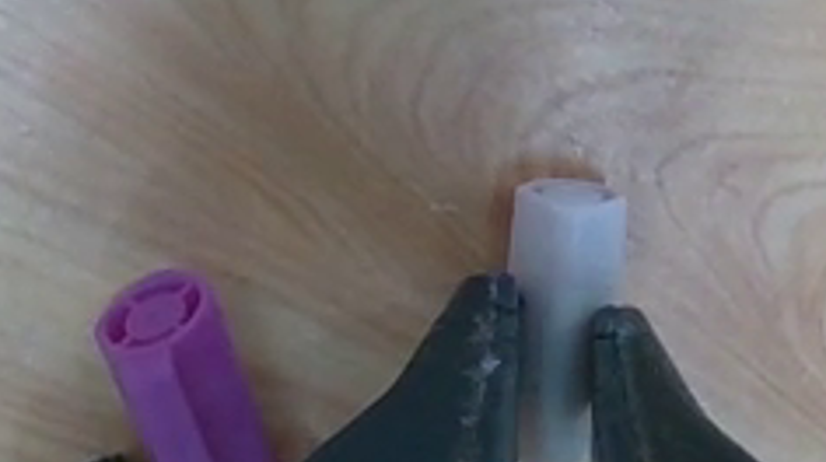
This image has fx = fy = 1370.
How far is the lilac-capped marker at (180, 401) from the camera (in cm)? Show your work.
Real span: about 1.1 cm
Opposite edges: (137, 422), (241, 373)
Span in pixels = sqrt((241 - 137)^2 + (422 - 373)^2) = 115 px
Depth = focal length * real span / span in pixels = 1370 * 1.1 / 115 = 13.1 cm
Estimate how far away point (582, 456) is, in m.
0.160
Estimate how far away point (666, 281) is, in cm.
15.9
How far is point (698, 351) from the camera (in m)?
0.163
